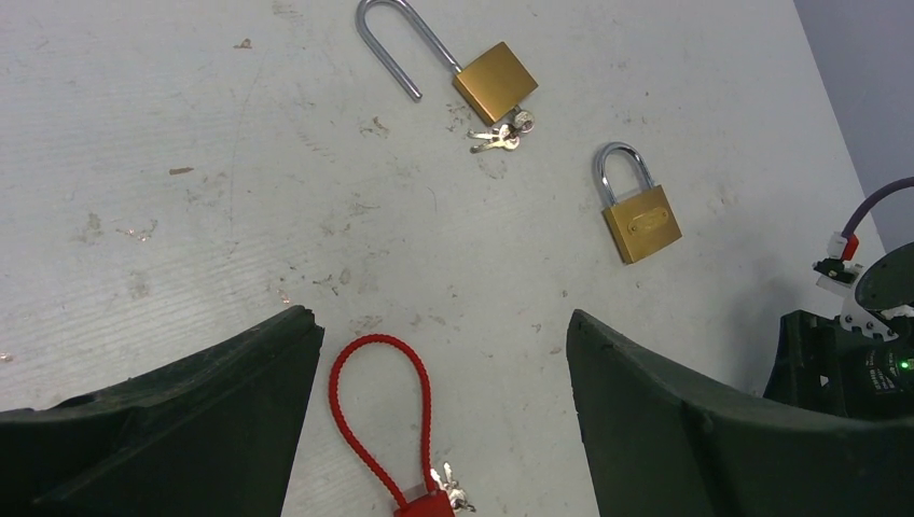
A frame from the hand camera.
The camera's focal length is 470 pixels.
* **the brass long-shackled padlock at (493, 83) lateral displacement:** 0.031 m to the right
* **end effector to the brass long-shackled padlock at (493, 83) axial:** 0.245 m
